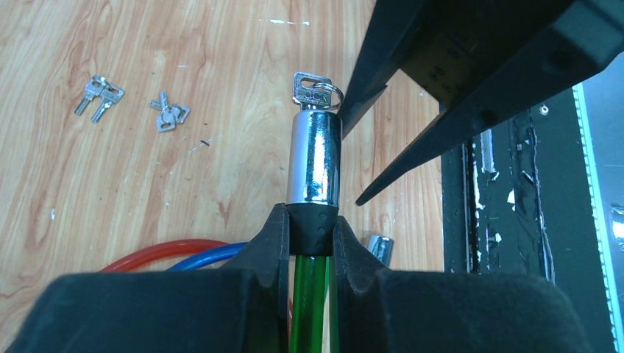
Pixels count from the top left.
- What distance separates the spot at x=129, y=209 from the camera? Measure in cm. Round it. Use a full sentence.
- Measured from the camera, the spot at x=129, y=209 is 28 cm away.
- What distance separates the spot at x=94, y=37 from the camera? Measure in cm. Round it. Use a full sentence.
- Measured from the camera, the spot at x=94, y=37 is 33 cm away.
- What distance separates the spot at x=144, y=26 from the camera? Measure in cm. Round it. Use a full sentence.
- Measured from the camera, the spot at x=144, y=26 is 33 cm away.
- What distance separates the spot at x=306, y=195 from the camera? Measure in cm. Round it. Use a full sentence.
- Measured from the camera, the spot at x=306, y=195 is 12 cm away.
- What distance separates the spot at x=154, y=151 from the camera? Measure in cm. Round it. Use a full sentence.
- Measured from the camera, the spot at x=154, y=151 is 30 cm away.
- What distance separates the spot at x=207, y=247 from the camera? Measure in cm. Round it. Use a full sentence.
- Measured from the camera, the spot at x=207, y=247 is 27 cm away.
